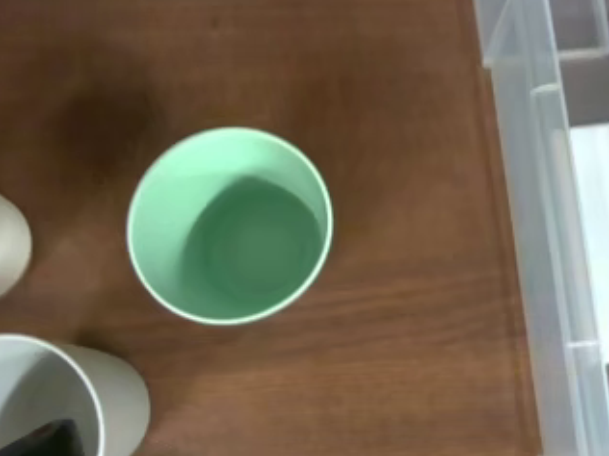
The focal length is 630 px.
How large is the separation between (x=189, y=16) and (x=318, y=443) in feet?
0.78

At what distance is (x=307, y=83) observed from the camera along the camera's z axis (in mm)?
343

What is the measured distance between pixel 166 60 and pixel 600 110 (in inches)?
9.35

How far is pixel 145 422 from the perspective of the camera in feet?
1.01

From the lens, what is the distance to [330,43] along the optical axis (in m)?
0.34

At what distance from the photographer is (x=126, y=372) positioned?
30.9 centimetres

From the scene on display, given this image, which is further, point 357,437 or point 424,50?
point 424,50

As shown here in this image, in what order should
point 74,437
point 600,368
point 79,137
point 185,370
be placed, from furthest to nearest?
point 79,137
point 185,370
point 600,368
point 74,437

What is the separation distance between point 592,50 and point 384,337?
19.4 centimetres

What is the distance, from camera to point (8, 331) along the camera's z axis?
0.34 metres

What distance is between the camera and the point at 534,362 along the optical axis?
0.30m

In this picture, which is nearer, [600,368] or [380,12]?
[600,368]

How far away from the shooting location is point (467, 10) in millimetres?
340

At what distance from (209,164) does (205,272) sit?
0.07 metres

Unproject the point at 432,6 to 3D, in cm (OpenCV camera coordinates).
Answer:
(7.2, -12.4, 34.3)

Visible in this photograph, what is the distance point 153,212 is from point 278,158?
55mm

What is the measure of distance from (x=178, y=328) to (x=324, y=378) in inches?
3.09

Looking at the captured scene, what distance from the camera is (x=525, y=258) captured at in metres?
0.30

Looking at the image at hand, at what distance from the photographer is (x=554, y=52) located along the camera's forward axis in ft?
0.56

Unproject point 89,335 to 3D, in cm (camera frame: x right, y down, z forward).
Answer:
(-10.7, 5.5, 33.3)

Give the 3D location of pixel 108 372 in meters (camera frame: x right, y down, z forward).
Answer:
(-0.082, 0.061, 0.279)

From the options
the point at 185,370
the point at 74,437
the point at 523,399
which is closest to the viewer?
the point at 74,437

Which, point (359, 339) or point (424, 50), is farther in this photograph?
point (424, 50)
